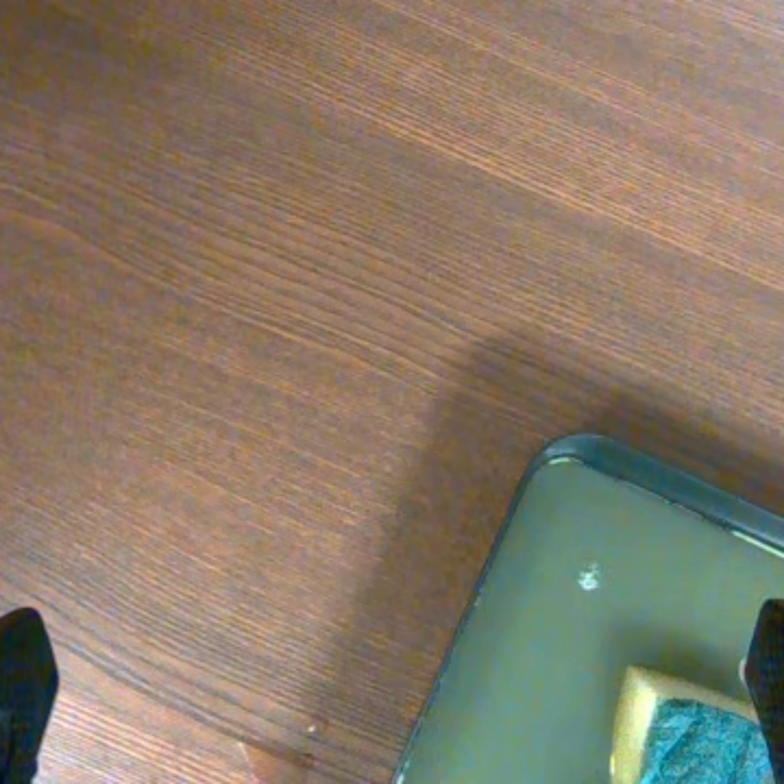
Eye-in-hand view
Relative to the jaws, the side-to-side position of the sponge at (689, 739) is 10.5 centimeters to the right.
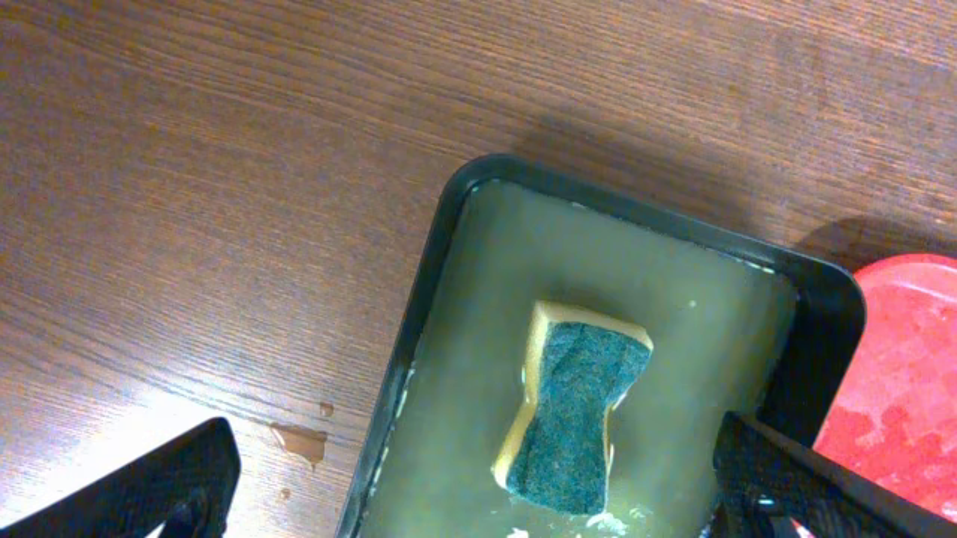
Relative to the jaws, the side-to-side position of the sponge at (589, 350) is 5.0 centimeters to the right.
